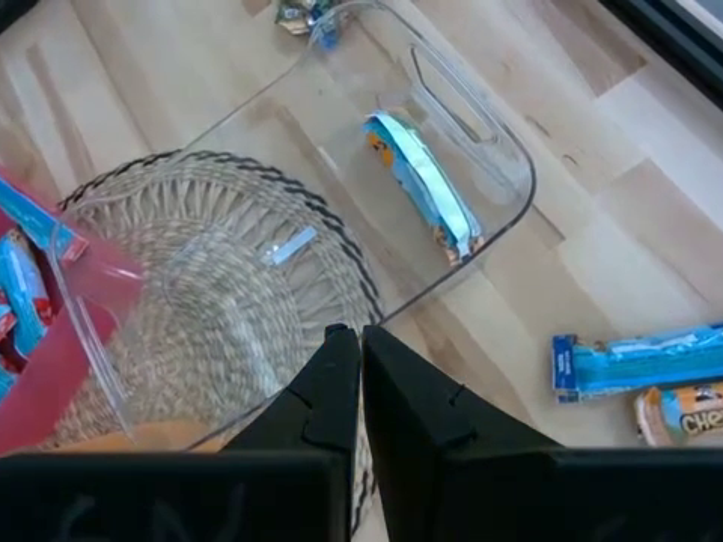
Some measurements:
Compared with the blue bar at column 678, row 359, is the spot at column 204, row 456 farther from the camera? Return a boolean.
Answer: false
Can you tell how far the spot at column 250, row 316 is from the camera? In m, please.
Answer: Looks like 0.366 m.
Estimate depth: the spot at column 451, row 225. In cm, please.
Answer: It's 32.4 cm away.
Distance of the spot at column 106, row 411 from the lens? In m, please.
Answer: It's roughly 0.374 m from the lens.
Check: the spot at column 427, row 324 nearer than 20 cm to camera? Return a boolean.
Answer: false
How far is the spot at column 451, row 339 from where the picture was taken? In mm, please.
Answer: Maybe 338 mm.
